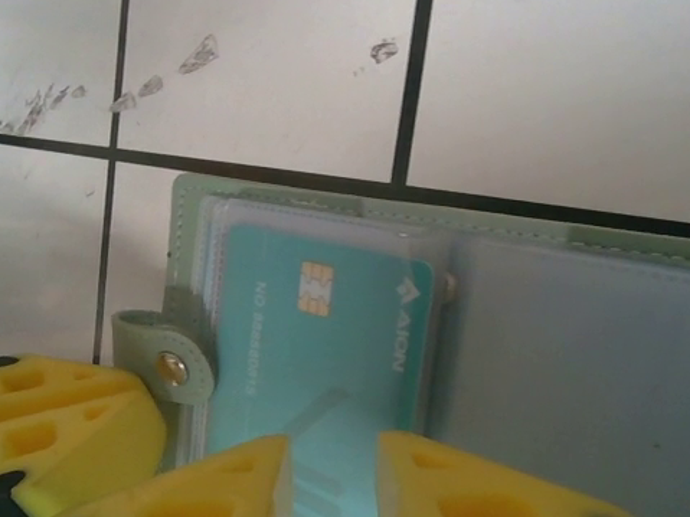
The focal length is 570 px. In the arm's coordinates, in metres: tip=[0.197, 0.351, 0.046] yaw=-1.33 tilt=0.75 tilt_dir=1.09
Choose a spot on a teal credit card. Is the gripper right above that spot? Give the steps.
Teal credit card: at (320, 318)
Going straight down, the gripper lands at: (408, 422)
Offset right in the picture ~ -0.021 m
Offset up in the picture ~ 0.021 m
Picture right, in the arm's axes = (cos(yaw), sin(yaw)) = (cos(-1.33), sin(-1.33)) = (0.238, -0.971)
Picture up, in the arm's axes = (-sin(yaw), cos(yaw)) = (0.971, 0.238)
Move = offset right * picture right + offset up * picture up = -0.021 * (0.238, -0.971) + 0.021 * (0.971, 0.238) = (0.015, 0.025) m
Target = tip + move = (0.197, 0.351) + (0.015, 0.025) = (0.212, 0.376) m
Length of the move = sqrt(0.015**2 + 0.025**2) = 0.029 m
Lined up (within 0.02 m)? 0.029 >= 0.02, so no
